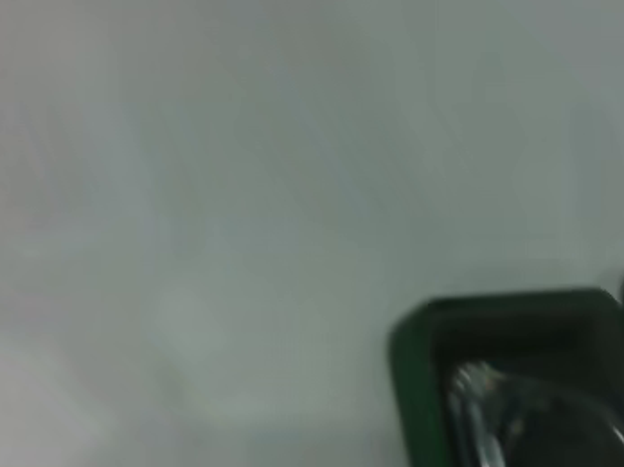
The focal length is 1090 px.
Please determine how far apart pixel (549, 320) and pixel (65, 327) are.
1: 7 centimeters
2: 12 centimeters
2
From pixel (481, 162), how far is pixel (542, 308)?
5 centimeters.
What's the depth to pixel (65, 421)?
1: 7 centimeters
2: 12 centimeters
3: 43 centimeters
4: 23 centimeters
4
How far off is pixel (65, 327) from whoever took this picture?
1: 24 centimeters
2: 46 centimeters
1
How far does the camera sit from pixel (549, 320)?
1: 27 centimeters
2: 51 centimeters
1
